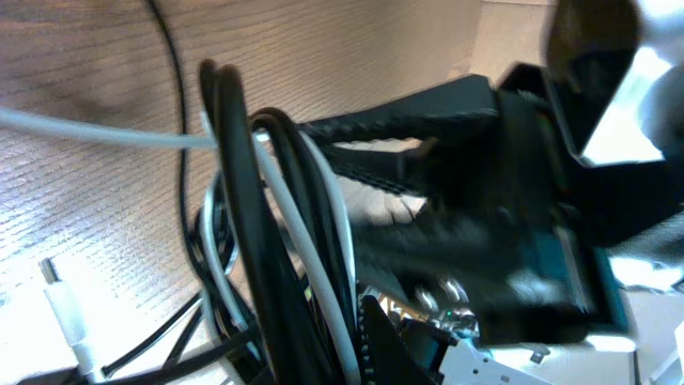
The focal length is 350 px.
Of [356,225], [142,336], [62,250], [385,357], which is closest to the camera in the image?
[385,357]

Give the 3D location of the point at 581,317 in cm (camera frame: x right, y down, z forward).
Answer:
(6.8, 3.5, 9.8)

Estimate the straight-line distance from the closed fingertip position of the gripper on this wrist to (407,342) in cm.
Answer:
37.1

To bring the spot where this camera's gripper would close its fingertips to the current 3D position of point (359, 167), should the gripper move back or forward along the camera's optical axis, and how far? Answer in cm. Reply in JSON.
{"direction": "forward", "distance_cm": 5.6}

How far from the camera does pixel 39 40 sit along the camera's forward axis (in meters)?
0.133

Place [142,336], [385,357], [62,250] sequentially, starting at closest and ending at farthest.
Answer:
[385,357] < [62,250] < [142,336]

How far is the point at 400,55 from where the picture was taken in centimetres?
42.7

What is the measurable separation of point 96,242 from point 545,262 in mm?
201

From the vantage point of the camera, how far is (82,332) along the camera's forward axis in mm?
186

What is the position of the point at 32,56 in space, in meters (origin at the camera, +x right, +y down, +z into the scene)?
(-0.121, -0.053, 0.133)

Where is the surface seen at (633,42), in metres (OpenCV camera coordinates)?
(0.058, -0.030, 0.069)

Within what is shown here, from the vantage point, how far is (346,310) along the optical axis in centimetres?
7.8

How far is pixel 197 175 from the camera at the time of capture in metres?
0.219

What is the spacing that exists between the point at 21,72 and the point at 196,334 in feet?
0.640

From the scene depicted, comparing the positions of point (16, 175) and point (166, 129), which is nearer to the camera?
point (16, 175)

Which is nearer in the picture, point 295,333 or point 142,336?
point 295,333

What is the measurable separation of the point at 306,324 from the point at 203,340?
0.224 meters

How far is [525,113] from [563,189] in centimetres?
3.0

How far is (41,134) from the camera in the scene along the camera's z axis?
5.64 inches

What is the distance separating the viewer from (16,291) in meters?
0.154

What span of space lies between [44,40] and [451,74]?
0.629 m

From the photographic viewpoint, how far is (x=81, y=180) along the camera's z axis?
16.2 centimetres

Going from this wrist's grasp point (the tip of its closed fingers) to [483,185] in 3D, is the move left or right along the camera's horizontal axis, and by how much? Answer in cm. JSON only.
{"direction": "right", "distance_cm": 5.2}

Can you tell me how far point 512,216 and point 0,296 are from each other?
20.9 centimetres

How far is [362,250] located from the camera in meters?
0.105

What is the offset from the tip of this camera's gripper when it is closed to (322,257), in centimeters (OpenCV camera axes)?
(-0.4, -1.9, -1.5)
